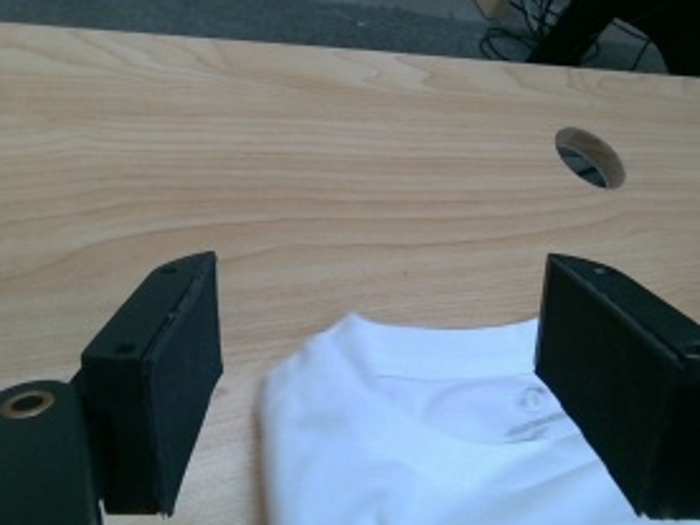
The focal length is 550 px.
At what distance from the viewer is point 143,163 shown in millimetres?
229

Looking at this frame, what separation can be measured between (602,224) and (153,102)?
0.800 ft

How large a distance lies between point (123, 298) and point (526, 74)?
0.296 metres

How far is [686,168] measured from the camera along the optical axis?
14.61 inches

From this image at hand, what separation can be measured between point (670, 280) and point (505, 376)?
0.135 m

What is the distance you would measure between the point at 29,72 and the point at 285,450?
0.196 m

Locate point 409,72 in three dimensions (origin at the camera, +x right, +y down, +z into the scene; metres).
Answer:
(0.035, -0.113, 0.327)

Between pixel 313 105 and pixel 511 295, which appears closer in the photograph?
pixel 511 295

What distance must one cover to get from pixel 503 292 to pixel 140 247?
16.0cm

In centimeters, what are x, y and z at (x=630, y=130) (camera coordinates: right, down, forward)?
(18.8, -8.9, 37.4)

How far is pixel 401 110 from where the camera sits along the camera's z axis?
305mm

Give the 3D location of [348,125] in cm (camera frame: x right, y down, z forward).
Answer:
(-0.1, -7.1, 28.5)

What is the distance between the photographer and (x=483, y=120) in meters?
0.326

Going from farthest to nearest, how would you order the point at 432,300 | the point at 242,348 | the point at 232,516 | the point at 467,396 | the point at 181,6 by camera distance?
the point at 181,6 > the point at 432,300 > the point at 467,396 > the point at 242,348 > the point at 232,516

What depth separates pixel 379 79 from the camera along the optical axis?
31.4 centimetres

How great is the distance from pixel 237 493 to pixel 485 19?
160.6 centimetres

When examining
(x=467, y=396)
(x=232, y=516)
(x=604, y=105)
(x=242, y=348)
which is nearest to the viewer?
(x=232, y=516)

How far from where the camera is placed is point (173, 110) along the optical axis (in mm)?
251

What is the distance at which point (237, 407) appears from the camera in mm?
188

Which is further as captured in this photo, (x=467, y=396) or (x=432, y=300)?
(x=432, y=300)

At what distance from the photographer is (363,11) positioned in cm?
135.8

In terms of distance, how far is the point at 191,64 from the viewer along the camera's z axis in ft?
0.889
